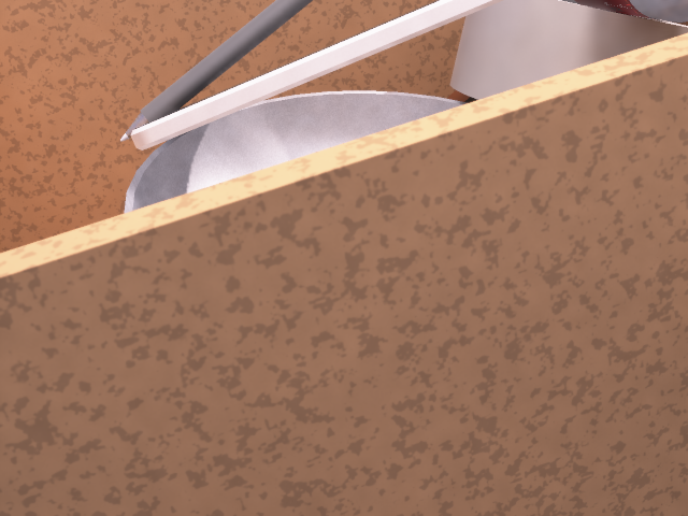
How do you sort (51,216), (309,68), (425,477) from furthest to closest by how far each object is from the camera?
(51,216) > (309,68) > (425,477)

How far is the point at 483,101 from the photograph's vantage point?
0.23 metres

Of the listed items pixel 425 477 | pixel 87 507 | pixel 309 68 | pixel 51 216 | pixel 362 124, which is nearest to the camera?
pixel 87 507

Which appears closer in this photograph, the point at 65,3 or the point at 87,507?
the point at 87,507

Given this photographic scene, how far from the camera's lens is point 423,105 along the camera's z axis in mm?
443

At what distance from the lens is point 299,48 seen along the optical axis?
50.8 cm

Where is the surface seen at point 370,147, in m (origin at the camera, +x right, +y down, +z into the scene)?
(0.006, -0.026, 0.225)

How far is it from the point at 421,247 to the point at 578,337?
6.1 cm

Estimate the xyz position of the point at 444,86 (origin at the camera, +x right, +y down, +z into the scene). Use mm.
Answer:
(57, -97, 546)

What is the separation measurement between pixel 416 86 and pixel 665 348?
292 mm

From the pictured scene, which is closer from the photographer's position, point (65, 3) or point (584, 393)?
point (584, 393)

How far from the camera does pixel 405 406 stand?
0.849ft

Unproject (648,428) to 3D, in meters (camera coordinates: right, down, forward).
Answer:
(0.093, 0.052, 0.295)

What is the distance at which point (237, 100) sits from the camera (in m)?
0.34

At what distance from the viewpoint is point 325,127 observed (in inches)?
17.51

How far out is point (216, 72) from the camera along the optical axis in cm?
40.7

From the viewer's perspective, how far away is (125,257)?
21.2 cm

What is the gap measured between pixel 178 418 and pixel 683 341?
0.15 metres

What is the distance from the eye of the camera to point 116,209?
516 millimetres

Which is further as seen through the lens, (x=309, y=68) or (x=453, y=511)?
(x=309, y=68)

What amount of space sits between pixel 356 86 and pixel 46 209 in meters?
0.18

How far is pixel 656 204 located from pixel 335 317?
91mm

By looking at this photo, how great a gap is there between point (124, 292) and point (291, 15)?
225 mm
